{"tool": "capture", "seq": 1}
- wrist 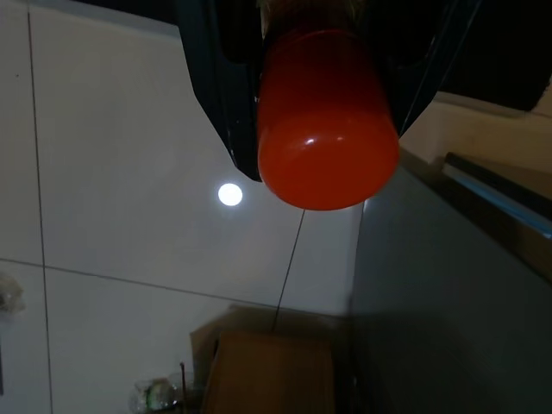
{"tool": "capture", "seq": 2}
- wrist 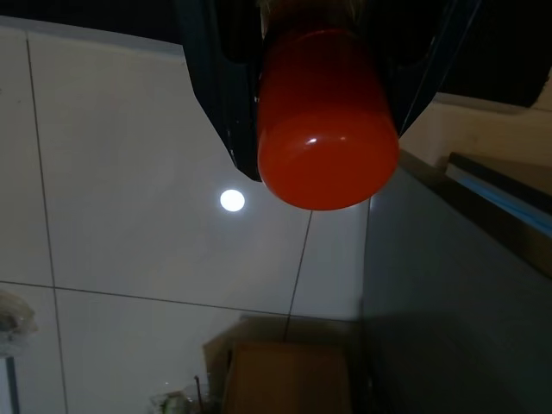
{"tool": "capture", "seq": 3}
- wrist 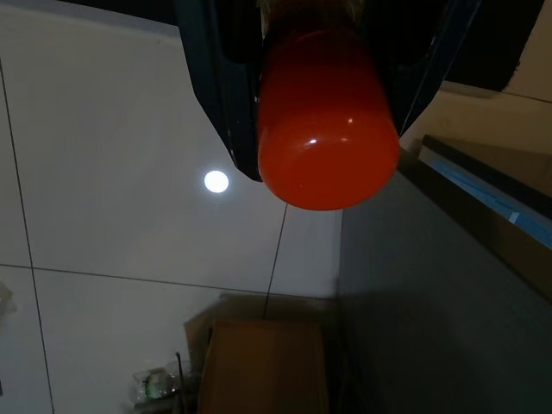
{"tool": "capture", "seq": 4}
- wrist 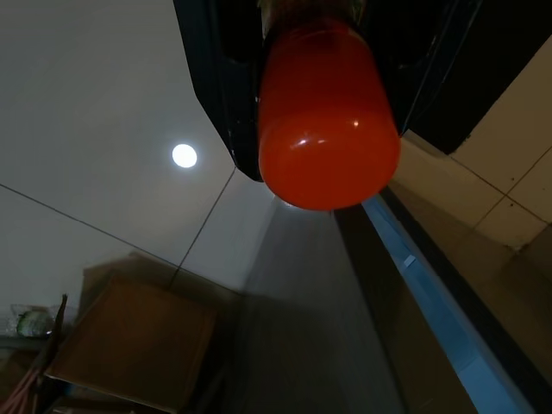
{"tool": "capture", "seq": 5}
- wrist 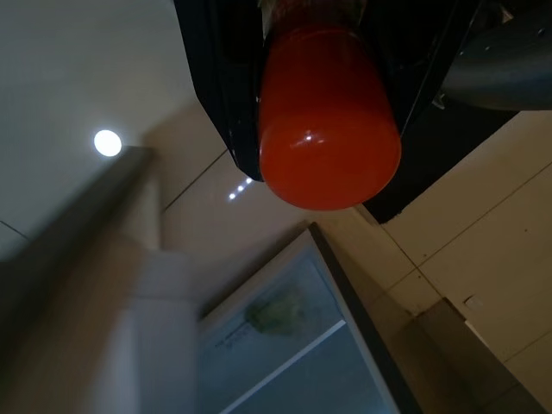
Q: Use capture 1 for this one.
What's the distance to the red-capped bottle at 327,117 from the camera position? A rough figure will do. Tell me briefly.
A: Depth: 6 centimetres.
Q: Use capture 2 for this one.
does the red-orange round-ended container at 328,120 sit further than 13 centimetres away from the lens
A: No
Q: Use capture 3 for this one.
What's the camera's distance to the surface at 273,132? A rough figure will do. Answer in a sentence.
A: The surface at 273,132 sits about 6 centimetres away.
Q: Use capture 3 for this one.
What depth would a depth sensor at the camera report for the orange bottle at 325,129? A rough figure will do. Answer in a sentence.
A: It's 6 centimetres away.
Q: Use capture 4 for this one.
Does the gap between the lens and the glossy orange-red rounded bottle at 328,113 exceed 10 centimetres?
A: No
